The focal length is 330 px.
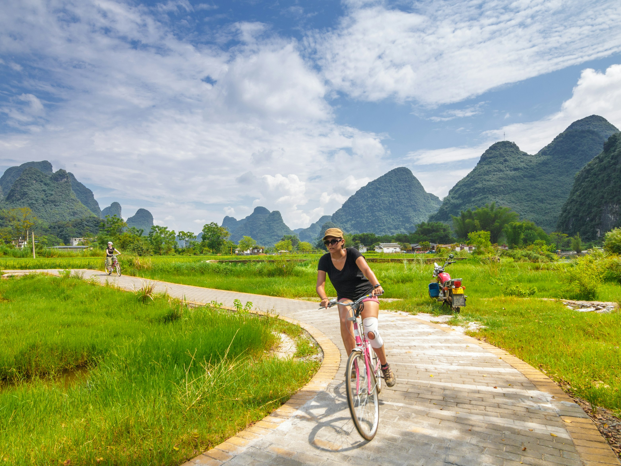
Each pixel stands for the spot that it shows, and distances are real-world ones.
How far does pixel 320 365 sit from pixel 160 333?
3045 mm

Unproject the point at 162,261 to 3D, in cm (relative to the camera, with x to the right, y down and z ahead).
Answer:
(-1092, 214, 2410)

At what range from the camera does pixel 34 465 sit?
2277 mm

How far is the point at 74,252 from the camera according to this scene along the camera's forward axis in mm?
38851

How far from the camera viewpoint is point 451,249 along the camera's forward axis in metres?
48.6

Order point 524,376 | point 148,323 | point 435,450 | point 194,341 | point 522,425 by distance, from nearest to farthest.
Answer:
1. point 435,450
2. point 522,425
3. point 524,376
4. point 194,341
5. point 148,323

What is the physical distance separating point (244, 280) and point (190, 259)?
18.5 metres

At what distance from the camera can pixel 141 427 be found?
2658 millimetres

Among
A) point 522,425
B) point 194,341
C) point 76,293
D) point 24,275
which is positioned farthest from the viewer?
point 24,275

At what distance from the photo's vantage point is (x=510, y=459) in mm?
2441

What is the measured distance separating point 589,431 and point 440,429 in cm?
117

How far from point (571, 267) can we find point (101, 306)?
14.3 metres

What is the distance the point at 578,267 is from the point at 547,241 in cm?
7686

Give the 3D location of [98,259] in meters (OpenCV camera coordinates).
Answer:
(-16.94, 2.13, 25.77)

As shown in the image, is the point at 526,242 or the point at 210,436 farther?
the point at 526,242

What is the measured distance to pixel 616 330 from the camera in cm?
589

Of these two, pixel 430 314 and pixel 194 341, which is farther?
pixel 430 314

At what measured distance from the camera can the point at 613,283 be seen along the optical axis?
12371 mm

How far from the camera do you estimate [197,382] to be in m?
3.59

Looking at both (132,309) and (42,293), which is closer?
(132,309)

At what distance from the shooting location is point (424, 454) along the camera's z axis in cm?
243

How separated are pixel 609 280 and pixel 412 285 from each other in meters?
7.08

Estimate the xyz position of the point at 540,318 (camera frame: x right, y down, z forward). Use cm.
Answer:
(479, 179, 728)
